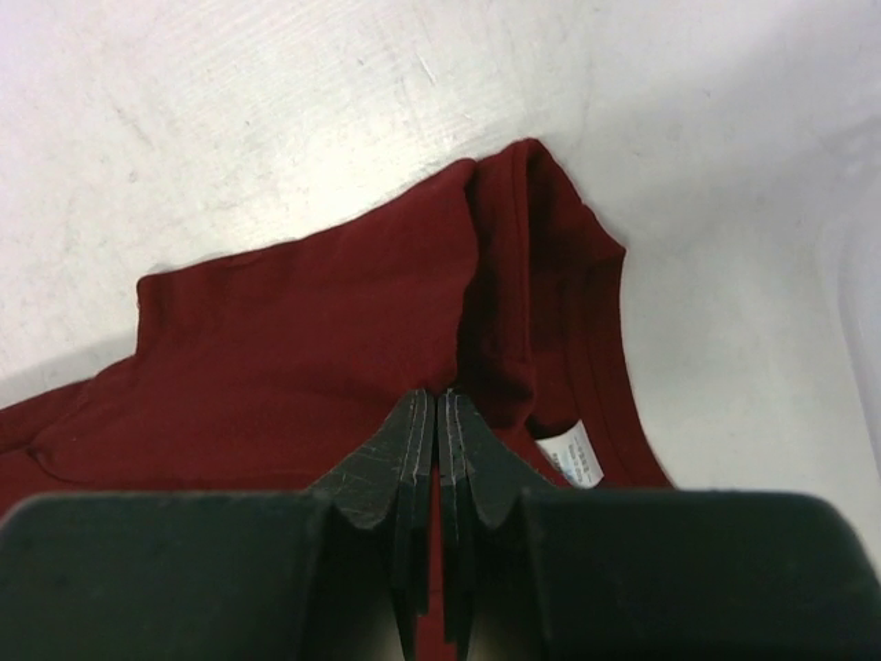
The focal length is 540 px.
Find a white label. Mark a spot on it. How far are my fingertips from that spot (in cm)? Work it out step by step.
Where the fingertips would meet: pixel (427, 397), depth: about 14.9 cm
White label: pixel (567, 450), depth: about 24.6 cm
Ahead = object depth - fingertip depth = 24.6 - 14.9 = 9.7 cm
Right of the fingertips: about 6.2 cm
Down from the fingertips: about 3.7 cm
Total distance = sqrt(ahead^2 + right^2 + down^2) = sqrt(9.7^2 + 6.2^2 + 3.7^2) = 12.1 cm
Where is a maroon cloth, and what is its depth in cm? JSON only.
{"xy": [475, 282], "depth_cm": 23.5}
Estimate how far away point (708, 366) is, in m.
0.24
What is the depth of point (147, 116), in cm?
25.2
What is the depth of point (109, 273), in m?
0.28
